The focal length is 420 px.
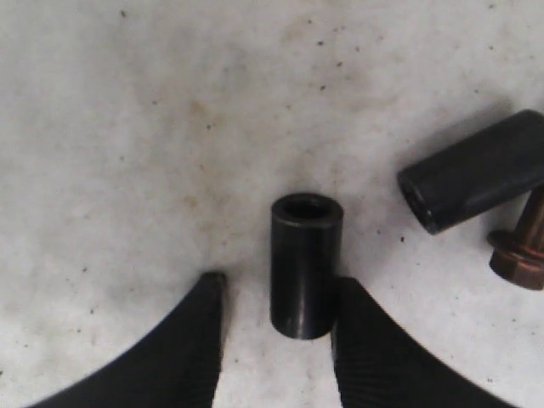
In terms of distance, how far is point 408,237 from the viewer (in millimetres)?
118

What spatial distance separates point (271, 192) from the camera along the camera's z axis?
0.107 meters

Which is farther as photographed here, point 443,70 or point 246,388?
point 246,388

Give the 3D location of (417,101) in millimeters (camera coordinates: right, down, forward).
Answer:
(35, -20, 101)

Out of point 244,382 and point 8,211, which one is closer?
point 8,211

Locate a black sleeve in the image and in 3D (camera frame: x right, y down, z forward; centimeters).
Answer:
(305, 266), at (0.8, 1.9, 9.7)

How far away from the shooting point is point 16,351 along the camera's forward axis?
4.66 inches

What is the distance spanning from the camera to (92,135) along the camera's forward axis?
9.5cm

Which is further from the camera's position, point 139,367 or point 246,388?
point 246,388

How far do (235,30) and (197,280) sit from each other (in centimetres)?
6.6

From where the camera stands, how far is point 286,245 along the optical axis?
0.317 feet

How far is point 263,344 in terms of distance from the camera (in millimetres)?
129

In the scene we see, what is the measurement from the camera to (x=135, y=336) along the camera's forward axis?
0.121m

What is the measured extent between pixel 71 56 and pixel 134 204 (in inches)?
1.42

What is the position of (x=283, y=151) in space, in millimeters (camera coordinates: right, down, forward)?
(3, -8, 102)

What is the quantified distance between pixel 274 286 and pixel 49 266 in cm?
5.8

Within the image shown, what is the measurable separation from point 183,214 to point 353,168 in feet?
0.147

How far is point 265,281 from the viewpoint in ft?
0.389
